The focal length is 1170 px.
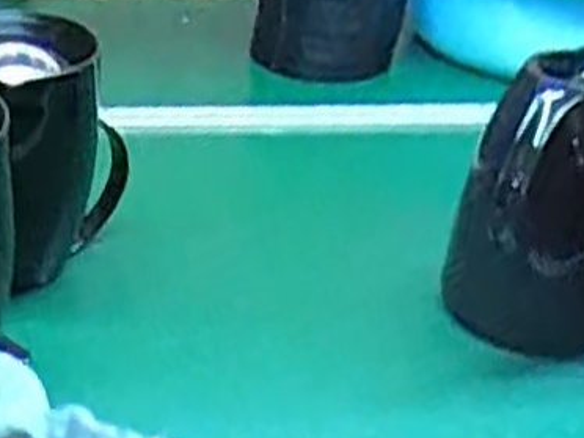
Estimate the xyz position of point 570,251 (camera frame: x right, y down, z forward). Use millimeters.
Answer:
(203, 25, 883)

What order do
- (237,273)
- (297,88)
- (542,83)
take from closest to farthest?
(542,83)
(237,273)
(297,88)

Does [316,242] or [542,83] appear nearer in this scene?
[542,83]

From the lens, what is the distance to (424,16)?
1.367 metres

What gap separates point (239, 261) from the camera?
1.170 metres

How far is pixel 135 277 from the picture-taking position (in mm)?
1006

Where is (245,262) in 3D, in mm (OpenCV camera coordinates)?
(-47, 44, 1180)

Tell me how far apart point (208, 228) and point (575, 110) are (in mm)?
403

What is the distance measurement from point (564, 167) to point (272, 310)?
0.437 meters

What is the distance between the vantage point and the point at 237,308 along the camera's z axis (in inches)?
45.51

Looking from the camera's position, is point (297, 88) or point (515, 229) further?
point (297, 88)

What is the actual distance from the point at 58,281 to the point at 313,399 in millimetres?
445

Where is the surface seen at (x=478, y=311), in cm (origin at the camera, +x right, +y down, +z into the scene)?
(13.8, 7.0, 89.4)

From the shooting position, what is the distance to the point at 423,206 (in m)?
1.333

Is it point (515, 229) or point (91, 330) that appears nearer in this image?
point (515, 229)

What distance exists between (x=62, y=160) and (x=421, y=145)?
0.530 m

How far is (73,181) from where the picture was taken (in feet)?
2.933

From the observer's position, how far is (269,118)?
3.904 feet

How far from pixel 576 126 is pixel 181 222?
15.11 inches

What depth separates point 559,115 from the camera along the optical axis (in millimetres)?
823

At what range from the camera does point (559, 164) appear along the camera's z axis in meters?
0.849

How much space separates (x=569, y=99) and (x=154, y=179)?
0.370m

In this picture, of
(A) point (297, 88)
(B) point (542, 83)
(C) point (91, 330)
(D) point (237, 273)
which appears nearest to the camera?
(B) point (542, 83)
